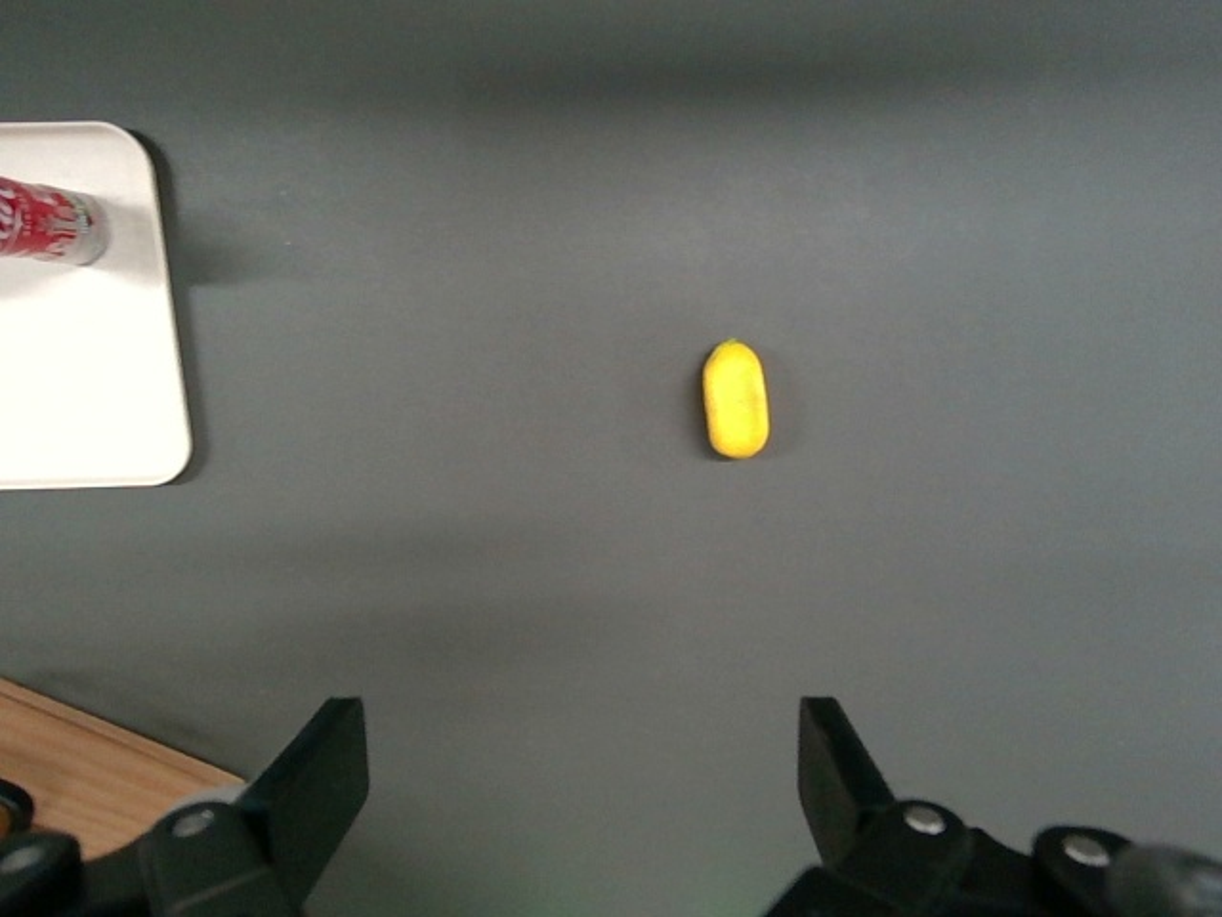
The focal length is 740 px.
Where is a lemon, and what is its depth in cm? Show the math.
Pixel: (736, 400)
Endpoints: (727, 339), (742, 458)
Span in pixels = sqrt((742 - 727)^2 + (458 - 339)^2) = 120 px
Physical span: about 8.7 cm
Distance from the camera = focal length * physical span / span in pixels = 740 * 8.7 / 120 = 53.6 cm
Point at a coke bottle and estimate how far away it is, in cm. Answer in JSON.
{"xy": [48, 220], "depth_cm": 47.9}
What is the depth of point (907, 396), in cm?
57.3
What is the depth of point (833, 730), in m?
0.12
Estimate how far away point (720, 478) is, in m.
0.58
